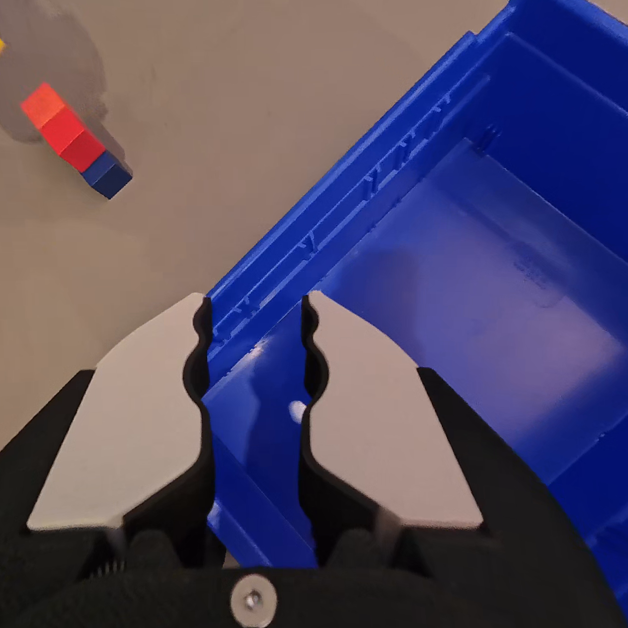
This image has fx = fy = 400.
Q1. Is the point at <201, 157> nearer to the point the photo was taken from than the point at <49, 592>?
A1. No.

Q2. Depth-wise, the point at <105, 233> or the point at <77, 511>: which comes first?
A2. The point at <77, 511>.

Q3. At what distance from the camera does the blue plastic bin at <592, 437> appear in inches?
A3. Roughly 10.3 inches.

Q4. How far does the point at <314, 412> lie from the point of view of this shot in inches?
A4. Roughly 3.3 inches.

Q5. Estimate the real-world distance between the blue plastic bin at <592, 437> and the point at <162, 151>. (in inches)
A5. Roughly 13.5 inches.

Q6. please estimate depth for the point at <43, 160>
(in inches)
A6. Roughly 11.9 inches.

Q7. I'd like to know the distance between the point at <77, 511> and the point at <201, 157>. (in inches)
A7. Roughly 11.2 inches.

